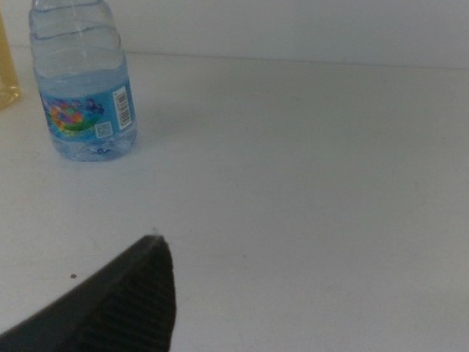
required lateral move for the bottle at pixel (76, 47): left
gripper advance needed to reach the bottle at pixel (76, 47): 0.29 m
